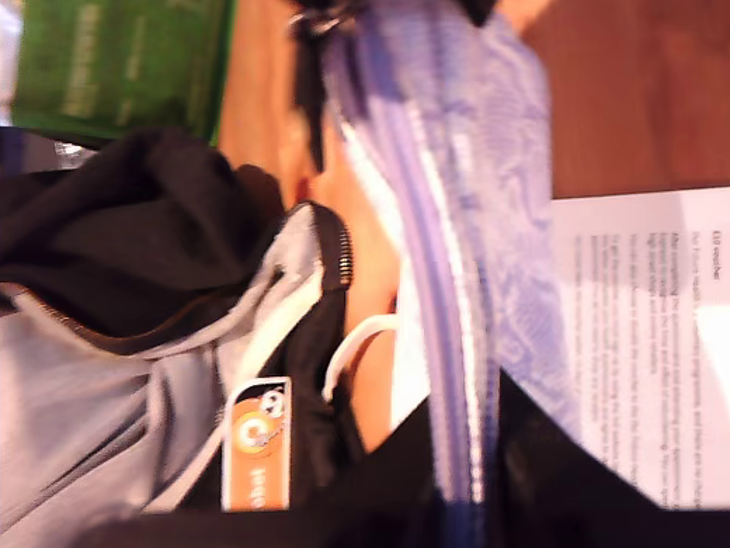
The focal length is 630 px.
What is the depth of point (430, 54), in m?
0.12
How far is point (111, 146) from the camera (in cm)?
36.6
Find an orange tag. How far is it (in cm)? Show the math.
Position in the image: (259, 408)
Edges: (224, 443), (289, 444)
Size in the image = sqrt((289 - 224)^2 + (444 - 443)^2) = 65 px
Real size: about 3.6 cm
Distance = focal length * real size / size in the image = 630 * 3.6 / 65 = 34.9 cm
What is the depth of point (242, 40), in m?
0.44
